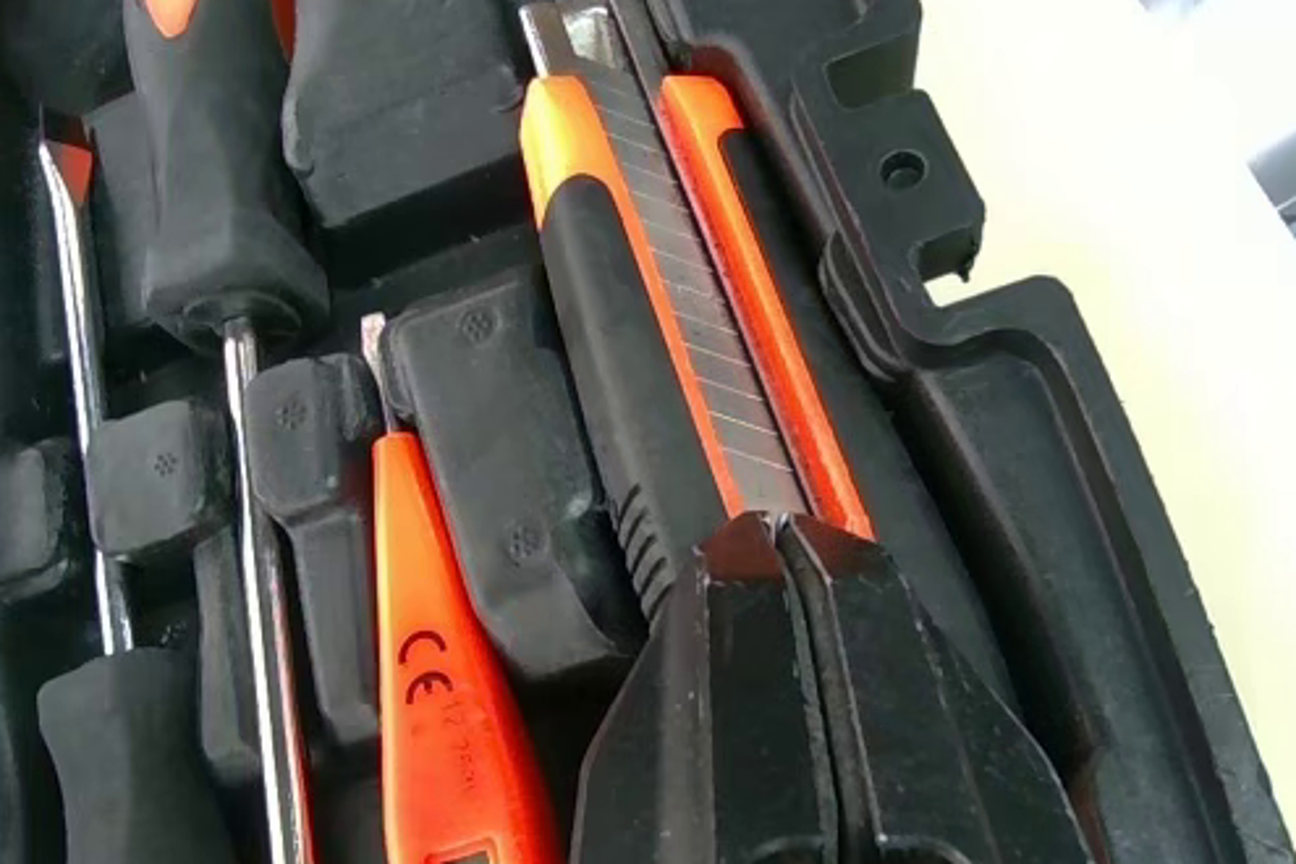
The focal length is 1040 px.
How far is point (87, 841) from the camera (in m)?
0.114
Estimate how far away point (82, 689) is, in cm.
12.0
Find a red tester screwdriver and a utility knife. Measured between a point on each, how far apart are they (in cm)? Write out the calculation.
Red tester screwdriver: pixel (443, 755), depth ≈ 10.9 cm
Utility knife: pixel (668, 263), depth ≈ 11.9 cm
Offset in the image plane ≈ 5.9 cm
Depth offset = 11.9 − 10.9 = 1.0 cm
Straight-line distance = √(offset in the image plane² + depth offset²) = √(5.9² + 1.0²) = 6.0 cm
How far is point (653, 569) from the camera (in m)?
0.107
